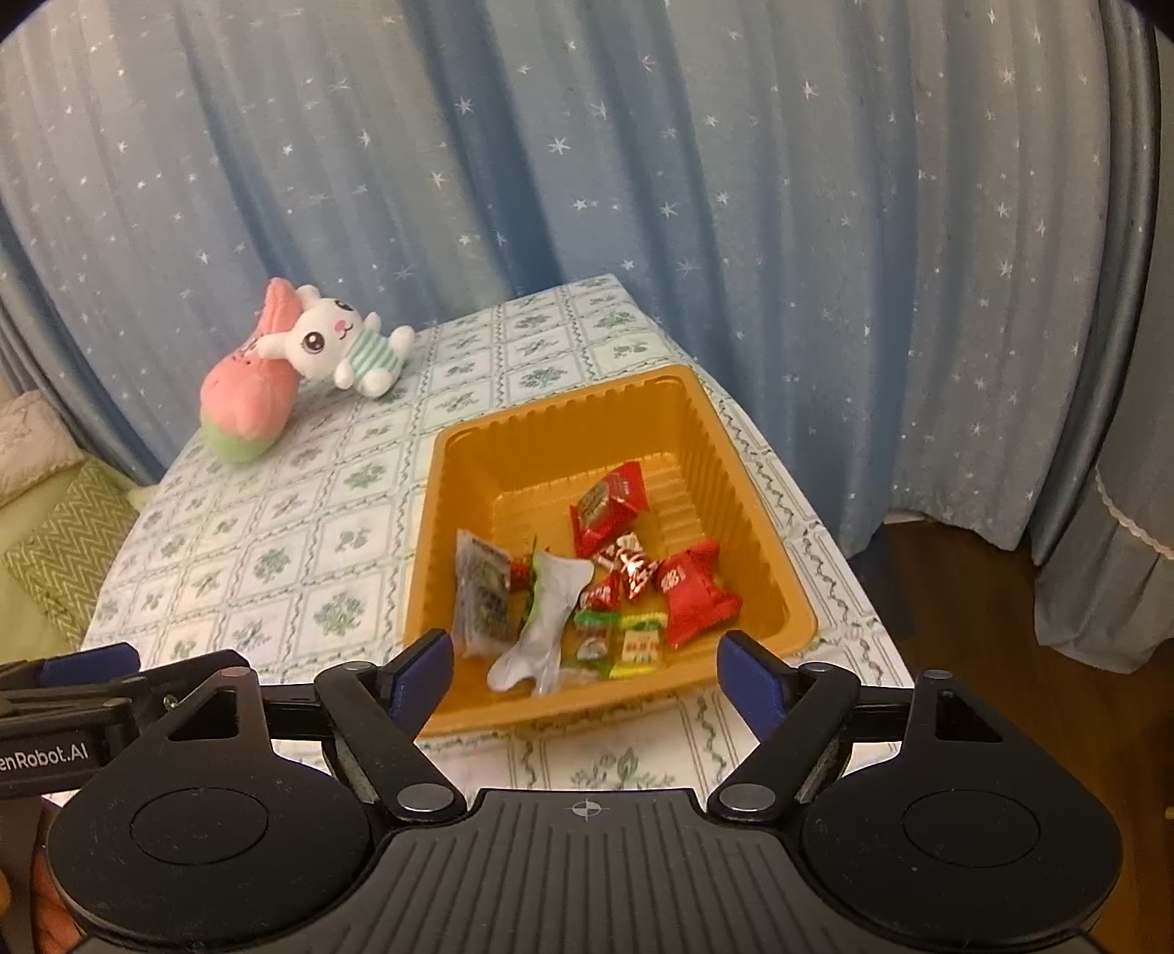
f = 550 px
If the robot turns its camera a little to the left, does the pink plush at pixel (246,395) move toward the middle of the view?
yes

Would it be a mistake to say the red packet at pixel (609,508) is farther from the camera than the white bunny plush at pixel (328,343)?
yes

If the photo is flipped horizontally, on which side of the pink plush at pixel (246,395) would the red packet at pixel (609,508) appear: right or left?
left

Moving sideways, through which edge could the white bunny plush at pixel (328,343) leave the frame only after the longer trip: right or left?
right

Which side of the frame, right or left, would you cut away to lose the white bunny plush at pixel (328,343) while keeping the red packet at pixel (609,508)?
left

